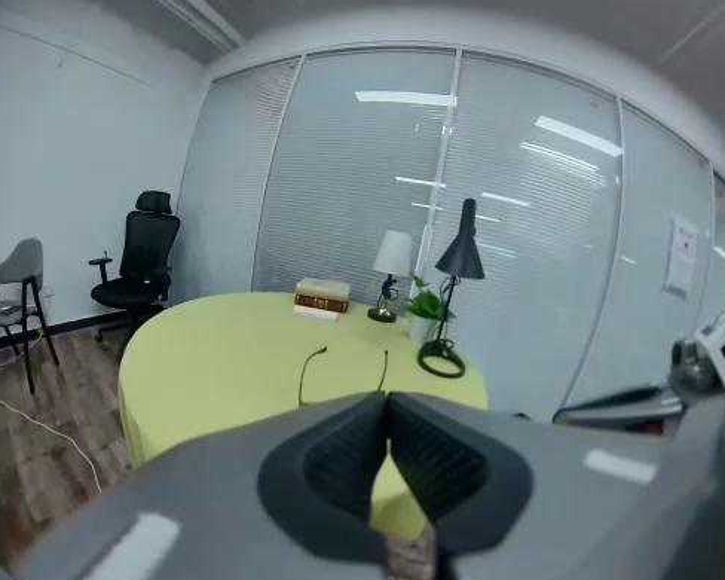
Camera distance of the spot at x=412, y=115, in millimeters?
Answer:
1055 mm.
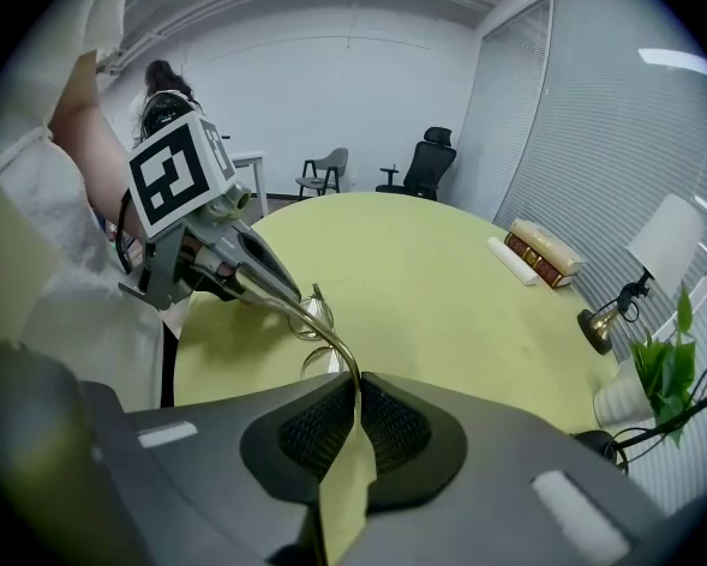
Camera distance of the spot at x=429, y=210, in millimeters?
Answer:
578 mm.
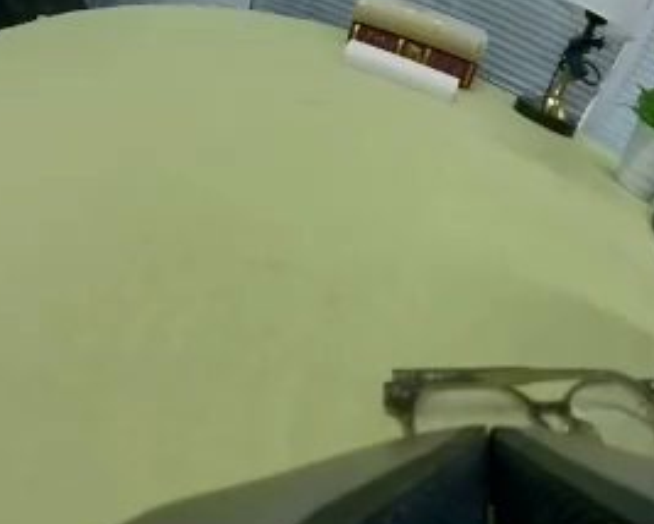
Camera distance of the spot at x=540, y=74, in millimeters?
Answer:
719 mm.
